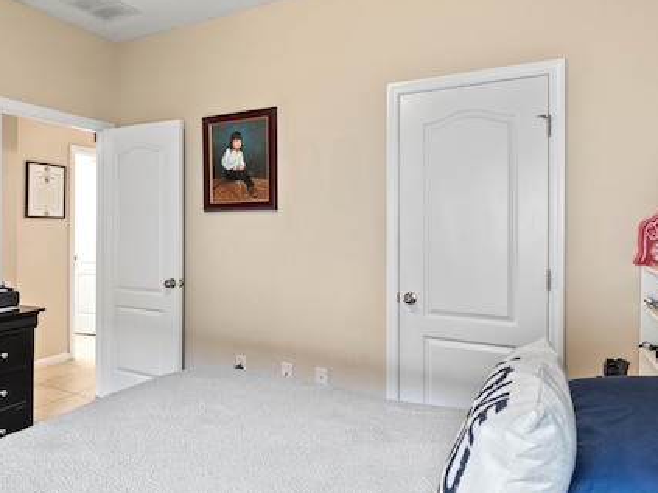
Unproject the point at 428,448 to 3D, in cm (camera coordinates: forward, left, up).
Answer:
(147, -29, -60)

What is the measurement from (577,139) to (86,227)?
5.44 metres

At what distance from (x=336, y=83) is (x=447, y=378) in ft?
6.17

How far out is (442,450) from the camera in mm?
1454

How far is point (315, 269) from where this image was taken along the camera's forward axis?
3127mm

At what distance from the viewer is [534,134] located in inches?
98.6

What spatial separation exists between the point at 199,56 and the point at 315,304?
2010 millimetres

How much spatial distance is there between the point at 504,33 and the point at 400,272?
1.42m

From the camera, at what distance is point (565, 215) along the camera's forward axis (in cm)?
248

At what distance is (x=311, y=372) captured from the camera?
10.4ft

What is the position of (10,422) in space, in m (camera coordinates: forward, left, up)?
(2.62, 1.80, -0.99)

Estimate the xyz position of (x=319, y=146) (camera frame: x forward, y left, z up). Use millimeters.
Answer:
(3049, 66, 644)

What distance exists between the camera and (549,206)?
8.17 ft

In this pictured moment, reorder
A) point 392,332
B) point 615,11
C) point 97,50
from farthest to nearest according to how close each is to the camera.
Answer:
point 97,50 → point 392,332 → point 615,11

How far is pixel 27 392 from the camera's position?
271cm

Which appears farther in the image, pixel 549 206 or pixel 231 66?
pixel 231 66

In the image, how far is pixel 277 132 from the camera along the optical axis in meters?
3.17

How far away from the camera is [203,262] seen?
138 inches

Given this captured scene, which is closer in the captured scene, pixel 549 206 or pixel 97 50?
pixel 549 206

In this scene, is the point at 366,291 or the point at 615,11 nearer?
the point at 615,11

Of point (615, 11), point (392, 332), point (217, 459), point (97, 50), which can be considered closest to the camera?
point (217, 459)

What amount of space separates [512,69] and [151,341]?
9.99ft

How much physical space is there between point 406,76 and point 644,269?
1.56 m
